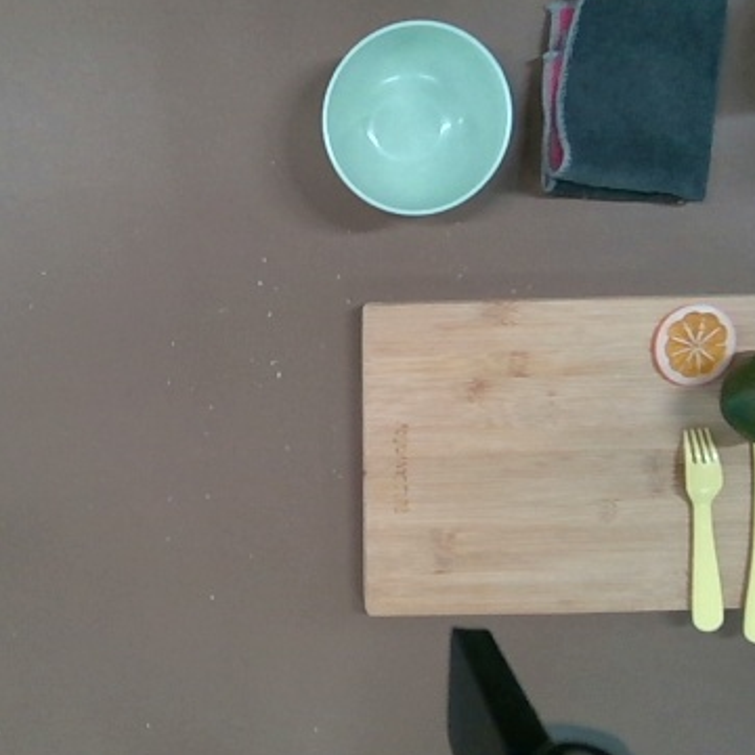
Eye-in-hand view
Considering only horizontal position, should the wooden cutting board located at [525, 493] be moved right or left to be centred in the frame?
left
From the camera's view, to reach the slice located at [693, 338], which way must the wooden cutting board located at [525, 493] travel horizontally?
right
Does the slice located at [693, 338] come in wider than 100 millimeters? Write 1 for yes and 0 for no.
0
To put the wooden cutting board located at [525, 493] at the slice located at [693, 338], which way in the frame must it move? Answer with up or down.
up
